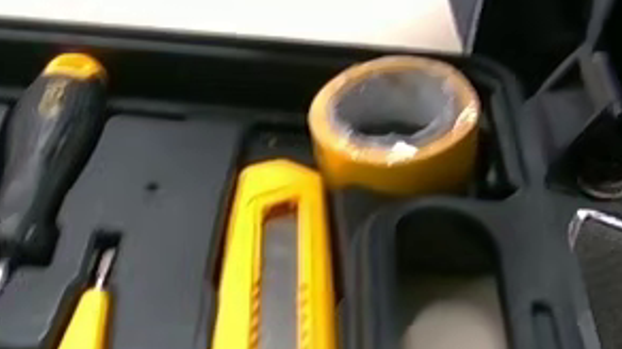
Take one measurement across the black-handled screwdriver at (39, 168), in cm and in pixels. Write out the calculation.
Real span ~ 2.1 cm
Opposite edges: (5, 155), (72, 182)
Span in the image = sqrt((72 - 5)**2 + (182 - 155)**2) = 72 px
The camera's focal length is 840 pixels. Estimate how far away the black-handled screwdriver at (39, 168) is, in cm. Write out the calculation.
Distance from the camera = focal length * real span / span in the image = 840 * 2.1 / 72 = 24.5 cm
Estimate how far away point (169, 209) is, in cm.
22.6
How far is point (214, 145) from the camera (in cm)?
24.5
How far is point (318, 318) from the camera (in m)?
0.20
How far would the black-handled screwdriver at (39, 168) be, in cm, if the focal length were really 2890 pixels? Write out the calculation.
Distance from the camera = focal length * real span / span in the image = 2890 * 2.1 / 72 = 84.3 cm
